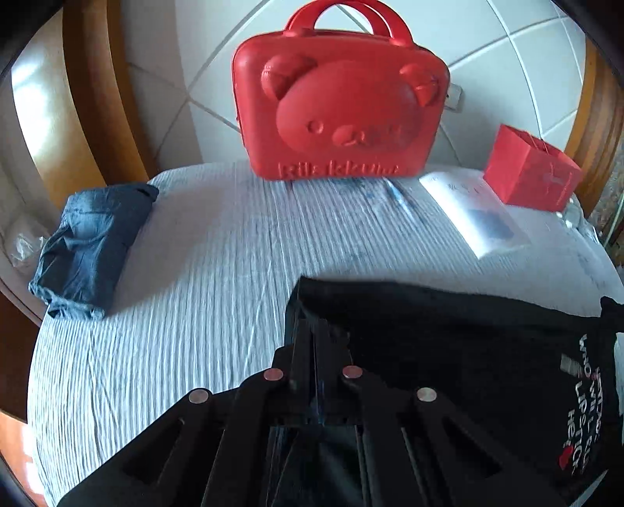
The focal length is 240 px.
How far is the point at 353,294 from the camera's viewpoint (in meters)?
0.245

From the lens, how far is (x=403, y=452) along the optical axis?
43 mm

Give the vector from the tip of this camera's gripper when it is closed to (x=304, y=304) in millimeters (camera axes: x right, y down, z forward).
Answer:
(-5, 4, 107)

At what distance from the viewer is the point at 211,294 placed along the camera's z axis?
0.832 feet

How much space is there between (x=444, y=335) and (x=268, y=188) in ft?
1.067

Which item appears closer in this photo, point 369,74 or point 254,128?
point 369,74

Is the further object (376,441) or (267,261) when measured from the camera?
(267,261)

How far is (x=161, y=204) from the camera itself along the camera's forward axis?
1.185 ft

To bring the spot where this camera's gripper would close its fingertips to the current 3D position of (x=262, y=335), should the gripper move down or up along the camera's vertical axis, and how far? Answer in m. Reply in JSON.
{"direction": "down", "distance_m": 0.033}

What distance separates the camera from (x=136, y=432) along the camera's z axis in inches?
5.93

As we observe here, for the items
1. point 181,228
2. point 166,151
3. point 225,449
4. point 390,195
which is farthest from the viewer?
point 166,151

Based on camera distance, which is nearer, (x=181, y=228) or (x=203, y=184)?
(x=181, y=228)

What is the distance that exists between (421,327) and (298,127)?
0.271m

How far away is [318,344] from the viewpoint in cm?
9.4

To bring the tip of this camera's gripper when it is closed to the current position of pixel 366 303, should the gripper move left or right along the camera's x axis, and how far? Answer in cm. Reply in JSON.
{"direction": "right", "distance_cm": 5.8}

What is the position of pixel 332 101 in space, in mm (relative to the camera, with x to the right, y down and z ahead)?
(27, -194, 236)

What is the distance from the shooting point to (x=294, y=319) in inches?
9.15

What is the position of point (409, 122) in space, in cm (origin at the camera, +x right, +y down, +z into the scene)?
(13.6, -19.6, 26.5)

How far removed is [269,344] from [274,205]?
20.8cm

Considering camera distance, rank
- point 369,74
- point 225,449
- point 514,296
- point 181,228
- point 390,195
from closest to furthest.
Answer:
1. point 225,449
2. point 369,74
3. point 514,296
4. point 181,228
5. point 390,195

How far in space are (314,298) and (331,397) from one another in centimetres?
17.3

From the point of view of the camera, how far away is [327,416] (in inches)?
2.54

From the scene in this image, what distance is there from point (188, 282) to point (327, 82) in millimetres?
287

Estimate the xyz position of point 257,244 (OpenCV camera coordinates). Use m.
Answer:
(-0.066, -0.027, 0.298)

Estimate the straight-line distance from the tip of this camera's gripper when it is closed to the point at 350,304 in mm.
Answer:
115

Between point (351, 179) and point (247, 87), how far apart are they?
0.229 metres

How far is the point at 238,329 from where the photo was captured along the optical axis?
22.9cm
